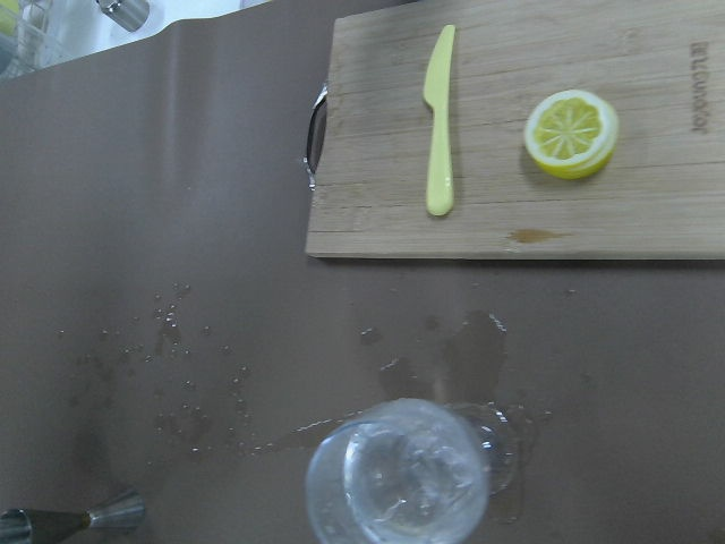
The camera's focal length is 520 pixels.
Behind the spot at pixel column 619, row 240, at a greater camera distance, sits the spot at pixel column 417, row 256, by 6.9 cm.
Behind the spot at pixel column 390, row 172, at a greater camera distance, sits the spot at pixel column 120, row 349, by 11.7 cm.
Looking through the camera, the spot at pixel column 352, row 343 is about 45.5 cm away.
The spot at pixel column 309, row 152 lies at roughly 51.5 cm from the camera.
